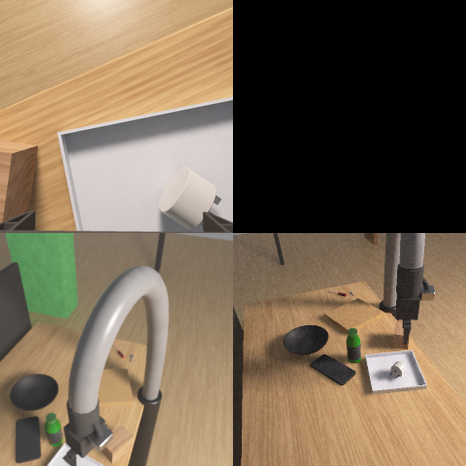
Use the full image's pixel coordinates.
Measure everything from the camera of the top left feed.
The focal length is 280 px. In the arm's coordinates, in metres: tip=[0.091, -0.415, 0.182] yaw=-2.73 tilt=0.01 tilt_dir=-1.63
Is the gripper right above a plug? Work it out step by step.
Plug: at (187, 198)
Spot straight below the gripper: (118, 174)
Offset right in the image ≈ 0.051 m
Offset up in the image ≈ -0.009 m
Image right, in the arm's axes = (cos(yaw), sin(yaw)) = (cos(-2.73), sin(-2.73)) = (-0.916, -0.400)
Image up, in the arm's axes = (-sin(yaw), cos(yaw)) = (0.400, -0.916)
Move = offset right × image right + offset up × image up = 0.051 × (-0.916, -0.400) + (-0.009) × (0.400, -0.916) = (-0.050, -0.012) m
Target = tip + move = (0.091, -0.415) + (-0.050, -0.012) = (0.041, -0.427) m
Length of the move = √((-0.050)² + (-0.012)²) = 0.051 m
Lined up (within 0.02 m)? 0.051 ≥ 0.02, so no
